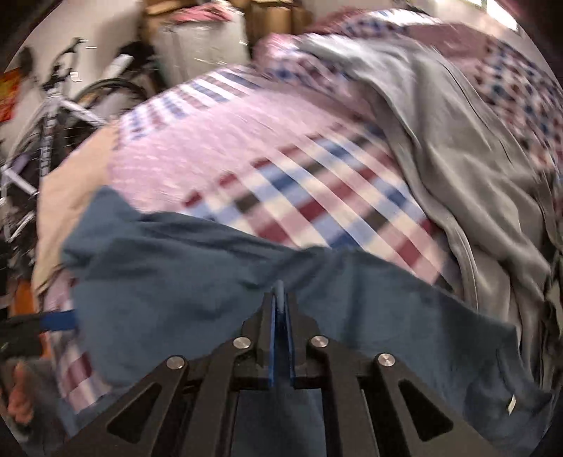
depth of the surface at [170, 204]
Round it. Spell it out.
twenty-two centimetres
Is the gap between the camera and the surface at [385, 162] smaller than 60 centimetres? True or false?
true
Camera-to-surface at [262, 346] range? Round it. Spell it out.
seven centimetres
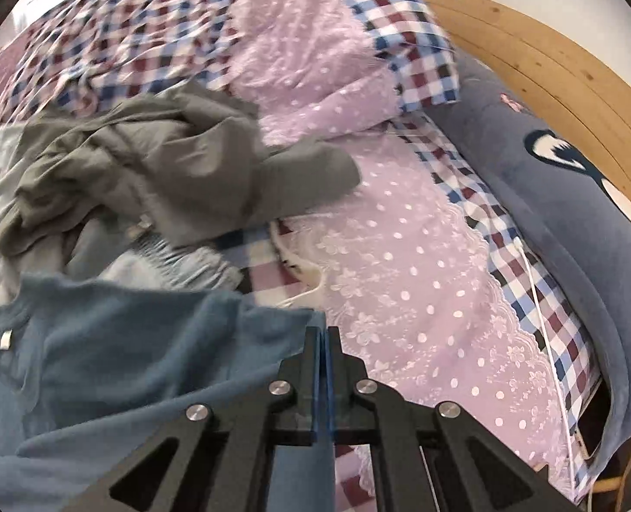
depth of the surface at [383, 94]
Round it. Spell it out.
thirty-four centimetres
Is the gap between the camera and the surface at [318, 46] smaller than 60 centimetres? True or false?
true
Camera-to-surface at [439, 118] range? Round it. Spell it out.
forty-seven centimetres
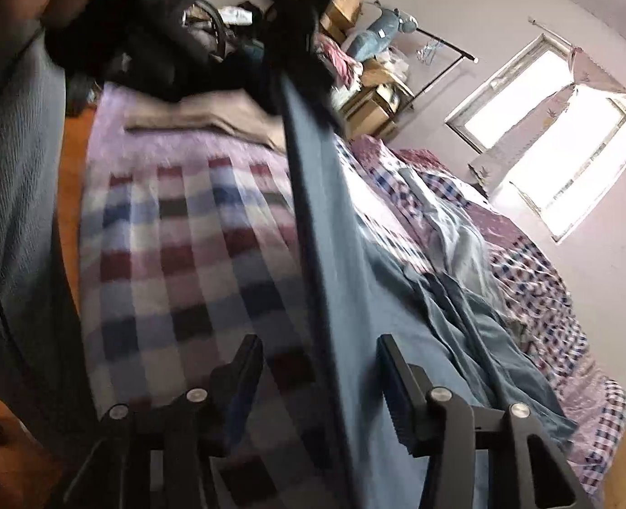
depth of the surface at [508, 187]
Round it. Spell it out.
one hundred nineteen centimetres
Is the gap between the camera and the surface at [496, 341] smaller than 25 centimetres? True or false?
false
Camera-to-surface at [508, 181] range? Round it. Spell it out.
one hundred nineteen centimetres
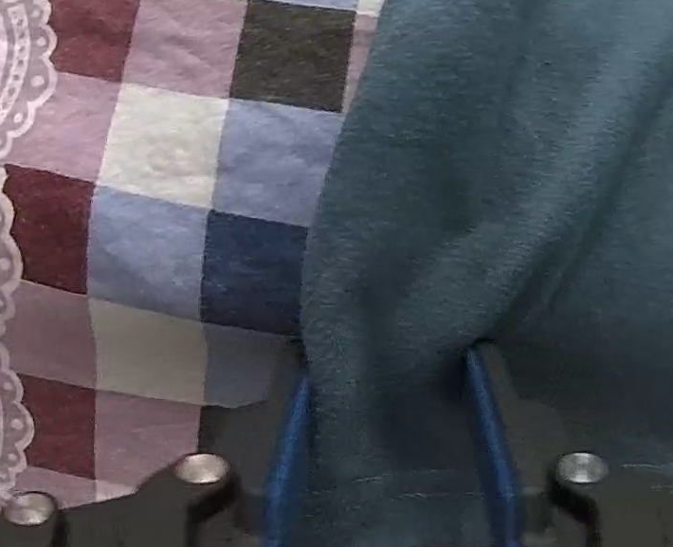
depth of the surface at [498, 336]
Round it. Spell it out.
twelve centimetres
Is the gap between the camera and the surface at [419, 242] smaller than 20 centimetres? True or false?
true
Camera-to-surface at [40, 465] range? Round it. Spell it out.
twelve centimetres
